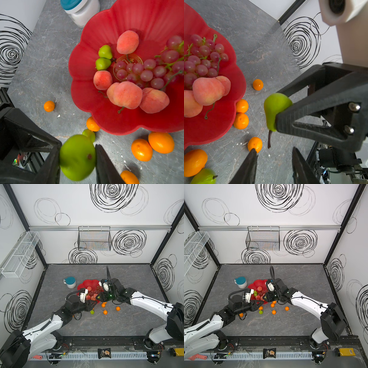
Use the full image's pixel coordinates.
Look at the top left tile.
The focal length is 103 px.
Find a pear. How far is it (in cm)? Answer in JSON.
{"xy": [76, 164], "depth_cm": 7.3}
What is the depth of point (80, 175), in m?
0.073
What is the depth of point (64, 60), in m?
0.343
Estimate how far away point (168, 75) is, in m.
0.158
